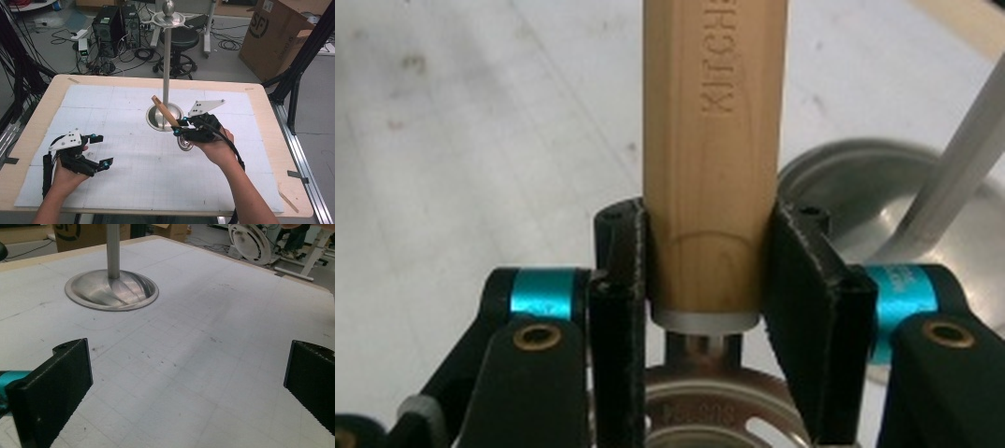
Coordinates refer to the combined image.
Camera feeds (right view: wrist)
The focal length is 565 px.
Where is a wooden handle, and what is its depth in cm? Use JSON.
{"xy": [711, 110], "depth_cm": 9.0}
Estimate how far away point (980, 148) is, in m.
0.211
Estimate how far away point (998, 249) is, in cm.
26.5
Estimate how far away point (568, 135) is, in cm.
32.0
